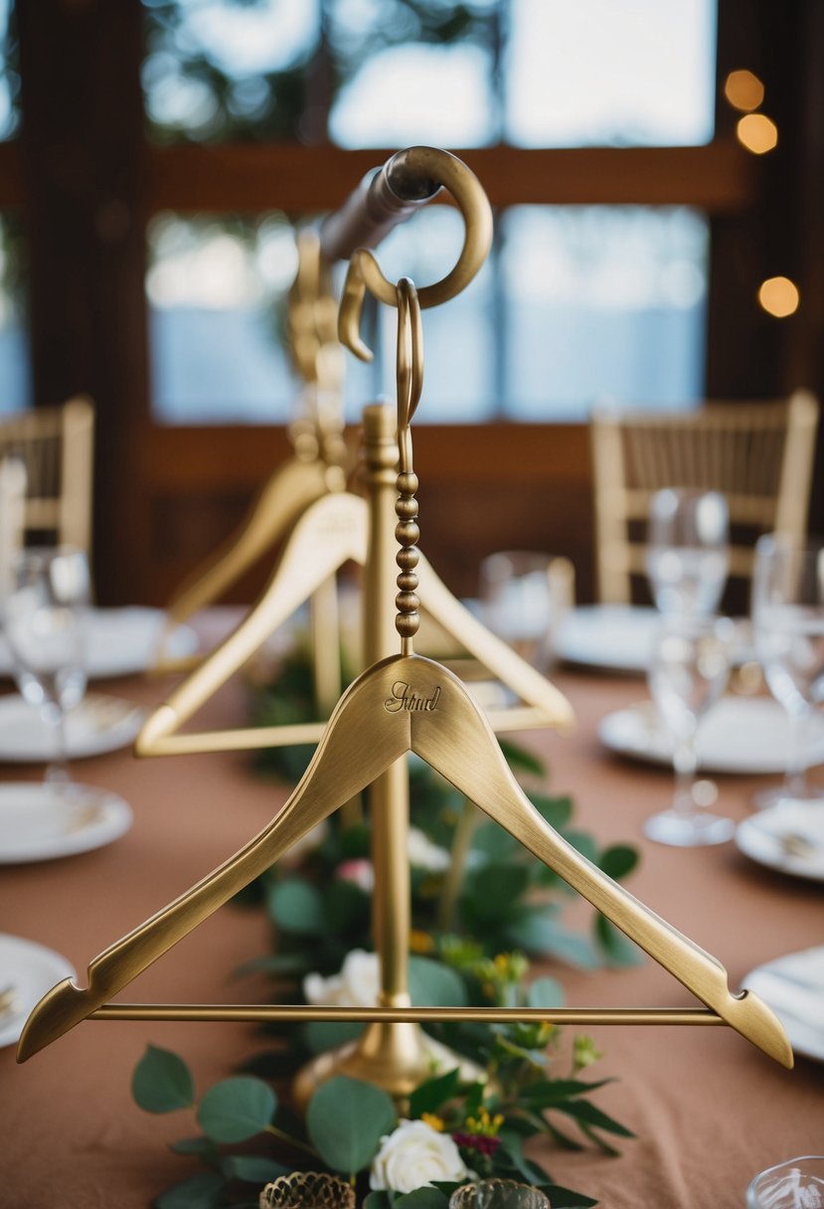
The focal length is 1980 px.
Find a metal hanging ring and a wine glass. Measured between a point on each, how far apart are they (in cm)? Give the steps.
Metal hanging ring: pixel (452, 279), depth ≈ 99.5 cm
Wine glass: pixel (683, 712), depth ≈ 173.1 cm
Difference in the image plane ≈ 33.7 cm
Depth difference = 173.1 - 99.5 = 73.6 cm
Total distance = √(difference in the image plane² + depth difference²) = √(33.7² + 73.6²) = 80.9 cm
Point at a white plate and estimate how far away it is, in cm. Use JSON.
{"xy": [622, 636], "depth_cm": 262.0}
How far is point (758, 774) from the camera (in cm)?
189.3
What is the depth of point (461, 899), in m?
1.375
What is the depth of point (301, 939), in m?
1.358
